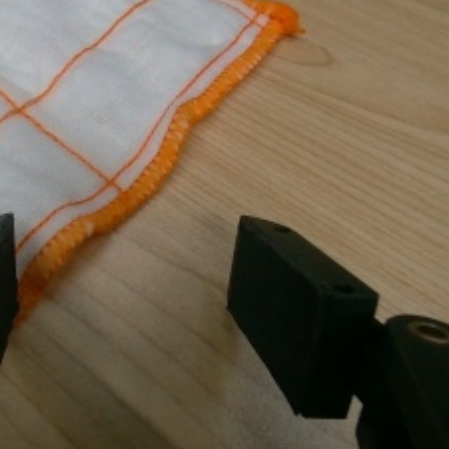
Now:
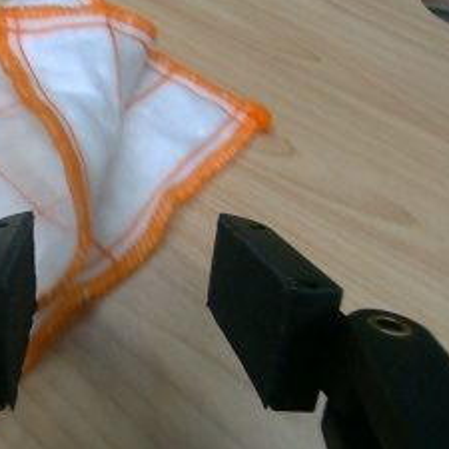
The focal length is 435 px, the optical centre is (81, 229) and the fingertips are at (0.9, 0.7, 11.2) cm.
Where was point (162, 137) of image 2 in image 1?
[171, 46]
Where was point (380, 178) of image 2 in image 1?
[439, 88]
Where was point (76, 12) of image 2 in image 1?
out of view
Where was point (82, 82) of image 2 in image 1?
out of view
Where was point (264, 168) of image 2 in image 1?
[296, 80]
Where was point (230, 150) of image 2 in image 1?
[253, 59]
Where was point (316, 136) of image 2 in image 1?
[355, 41]
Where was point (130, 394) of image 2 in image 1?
[147, 346]
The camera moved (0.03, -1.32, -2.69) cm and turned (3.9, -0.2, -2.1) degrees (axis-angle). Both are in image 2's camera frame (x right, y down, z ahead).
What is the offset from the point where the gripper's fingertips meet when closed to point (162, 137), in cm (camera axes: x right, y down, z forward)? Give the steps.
In image 1: (171, 46)
Lens distortion: small
Without the rotation = (171, 46) rotated by (-3.9, 0.2, 2.1) degrees = (176, 83)
Parallax in y = 83 - 137 = -54 px
Pixels from centre = 83 - 229 = -146 px
Depth = (focal length * move down - pixels from centre * move ahead) / parallax = (435 * (-1.32) - (-146) * (-2.69)) / (-54) = (-574.2 - 392.74) / (-54) = -966.94 / (-54) = 17.9 cm
Right of the camera = (x - centre x) * depth / focal length = (162 - 81) * 17.9 / 435 = 3.3 cm
Down from the camera = (y - centre y) * depth / focal length = (137 - 229) * 17.9 / 435 = -3.8 cm
Offset = (right, down, depth) - fingertips = (3.3, -3.8, 17.9) - (0.9, 0.7, 11.2) = (2.4, -4.5, 6.7) cm
Would the fingertips close on that exact spot? no
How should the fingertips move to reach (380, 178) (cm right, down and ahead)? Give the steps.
In image 1: (439, 88)
Lens distortion: small
Without the rotation = (439, 88) rotated by (-3.9, 0.2, 2.1) degrees = (439, 133)
Parallax in x = 439 - 380 = 59 px
Pixels from centre = 439 - 81 = 358 px
Depth = (focal length * move right - pixels from centre * move ahead) / parallax = (435 * 0.03 - 358 * (-2.69)) / 59 = (13.05 - (-963.02)) / 59 = 976.07 / 59 = 16.5 cm
Right of the camera ~ 11.5 cm
Down from the camera ~ -1.9 cm
Offset = (right, down, depth) - fingertips = (11.5, -1.9, 16.5) - (0.9, 0.7, 11.2) = (10.6, -2.6, 5.3) cm
Would the fingertips close on that exact spot? no
